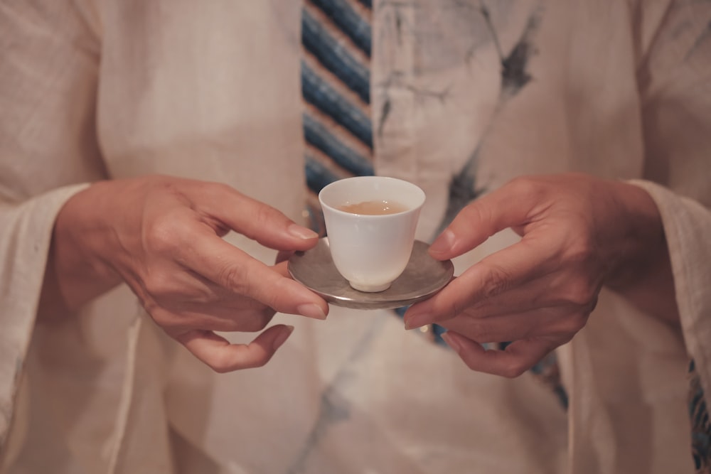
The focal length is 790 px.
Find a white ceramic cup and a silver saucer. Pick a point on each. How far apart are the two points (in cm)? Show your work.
White ceramic cup: pixel (371, 233), depth ≈ 45.0 cm
Silver saucer: pixel (393, 297), depth ≈ 45.6 cm
Gap in the image plane ≈ 3.9 cm
Depth gap = 45.6 - 45.0 = 0.6 cm
Total distance = √(gap in the image plane² + depth gap²) = √(3.9² + 0.6²) = 3.9 cm
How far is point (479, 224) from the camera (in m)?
0.480
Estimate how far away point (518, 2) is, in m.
0.579
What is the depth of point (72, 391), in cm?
64.3
